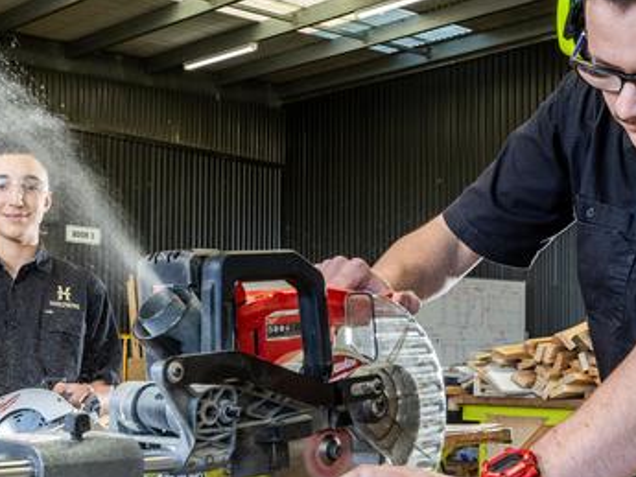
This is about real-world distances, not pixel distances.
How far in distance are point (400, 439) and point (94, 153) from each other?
12067mm

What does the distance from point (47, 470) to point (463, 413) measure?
564 cm

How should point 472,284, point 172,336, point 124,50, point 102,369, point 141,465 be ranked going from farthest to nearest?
point 124,50 → point 472,284 → point 102,369 → point 172,336 → point 141,465

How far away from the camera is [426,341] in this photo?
5.62 ft

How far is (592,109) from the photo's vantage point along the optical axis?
5.92ft

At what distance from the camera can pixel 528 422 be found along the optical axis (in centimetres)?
618

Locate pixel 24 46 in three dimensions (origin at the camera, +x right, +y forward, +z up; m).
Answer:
(-3.47, 12.41, 2.27)

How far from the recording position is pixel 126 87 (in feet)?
44.4

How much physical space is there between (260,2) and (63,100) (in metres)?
2.85

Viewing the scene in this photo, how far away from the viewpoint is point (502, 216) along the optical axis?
79.0 inches

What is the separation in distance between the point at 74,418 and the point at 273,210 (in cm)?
1430

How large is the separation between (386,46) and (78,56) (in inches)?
150

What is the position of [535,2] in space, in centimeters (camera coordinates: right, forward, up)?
(233, 1166, 253)

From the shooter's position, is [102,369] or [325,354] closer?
[325,354]

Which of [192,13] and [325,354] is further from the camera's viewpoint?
[192,13]

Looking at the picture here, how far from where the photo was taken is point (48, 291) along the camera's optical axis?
9.87ft

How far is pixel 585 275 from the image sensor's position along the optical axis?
5.75 feet

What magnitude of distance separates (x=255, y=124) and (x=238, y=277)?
13.8 metres

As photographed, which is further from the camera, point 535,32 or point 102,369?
point 535,32

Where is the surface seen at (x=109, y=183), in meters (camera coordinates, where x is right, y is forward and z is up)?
(-2.65, 13.32, 0.70)

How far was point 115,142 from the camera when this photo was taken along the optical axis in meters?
13.4

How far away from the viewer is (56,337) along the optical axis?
2.97 metres

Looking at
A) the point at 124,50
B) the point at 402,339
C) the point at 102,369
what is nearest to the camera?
the point at 402,339
